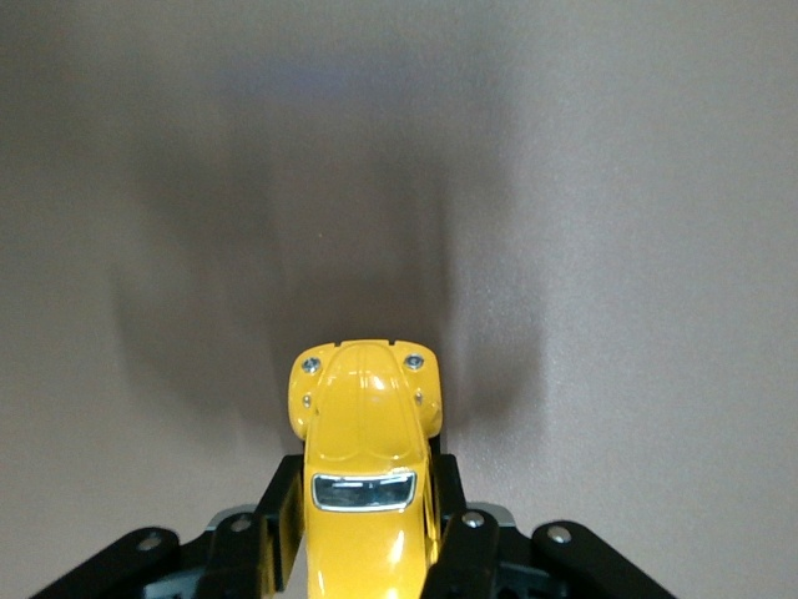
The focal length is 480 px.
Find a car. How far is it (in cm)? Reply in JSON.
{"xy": [364, 396], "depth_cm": 13.7}
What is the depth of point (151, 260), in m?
0.16
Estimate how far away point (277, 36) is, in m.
0.14
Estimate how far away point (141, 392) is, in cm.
16.5
